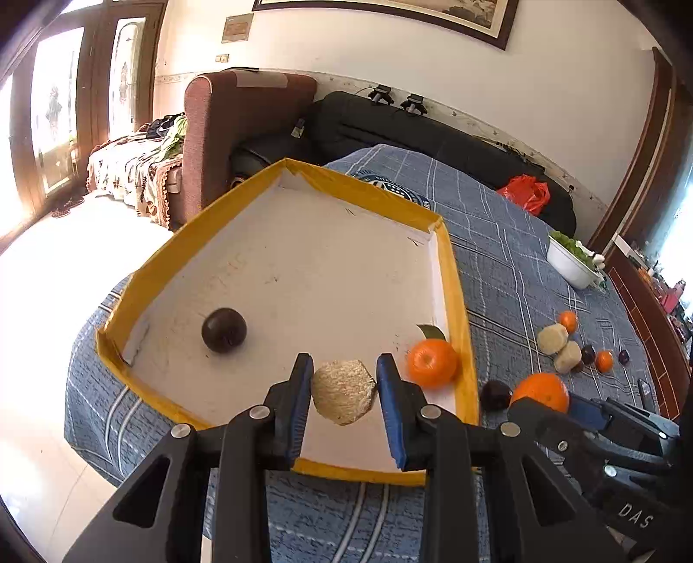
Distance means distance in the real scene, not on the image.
Operator: How far would I have to move to get from the point at (448, 274) to the point at (541, 161) in a straight line? No need to be exact.
Robot: That's roughly 181 cm.
Operator: I want to know how far the point at (306, 286) is from the camera. No need to be exact.
Robot: 22 cm from the camera.
Operator: How far is the point at (243, 102) from where the picture was taken? No need to be exact.
Robot: The point at (243, 102) sits about 100 cm away.
Operator: What's the additional depth of the point at (448, 274) compared with the point at (163, 364)? No need to be exact.
Robot: Close to 12 cm.
Operator: Which of these is closer to the viewer: the point at (248, 92) or the point at (541, 161)?
Robot: That would be the point at (248, 92).
Operator: What's the straight distance from the point at (243, 102) over to the point at (273, 296)? No need to be exact.
Robot: About 131 cm, straight-line.
